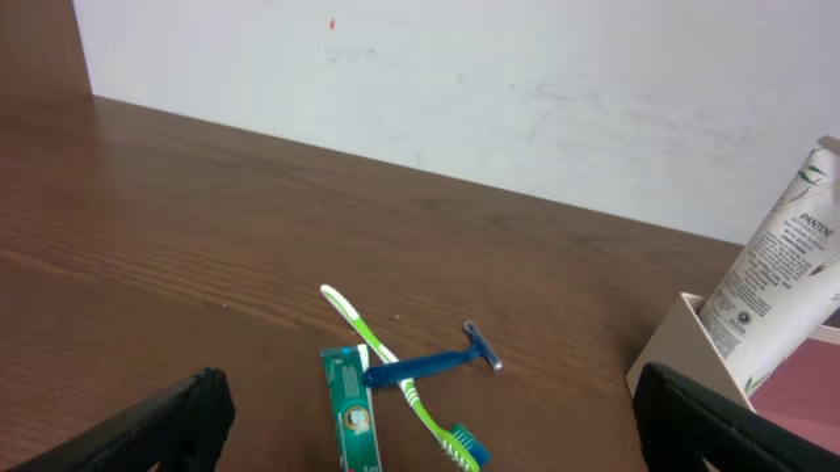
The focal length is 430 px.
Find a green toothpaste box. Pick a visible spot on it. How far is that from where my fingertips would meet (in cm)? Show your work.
Where the fingertips would meet: at (419, 387), depth ≈ 9.5 cm
Green toothpaste box: at (345, 359), depth ≈ 29.3 cm
Forward = object depth − fingertip depth = 29.3 − 9.5 = 19.8 cm
Right of the fingertips ≈ -5.3 cm
Down from the fingertips ≈ 5.1 cm
Straight-line distance = √(forward² + right² + down²) = √(19.8² + (-5.3)² + 5.1²) = 21.1 cm
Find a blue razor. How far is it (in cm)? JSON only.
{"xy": [386, 374], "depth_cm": 28.5}
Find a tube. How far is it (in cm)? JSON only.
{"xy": [775, 299], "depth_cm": 24.2}
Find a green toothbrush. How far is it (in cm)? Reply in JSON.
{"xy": [450, 439], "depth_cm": 25.9}
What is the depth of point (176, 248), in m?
0.376
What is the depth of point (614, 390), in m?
0.332
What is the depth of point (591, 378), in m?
0.338
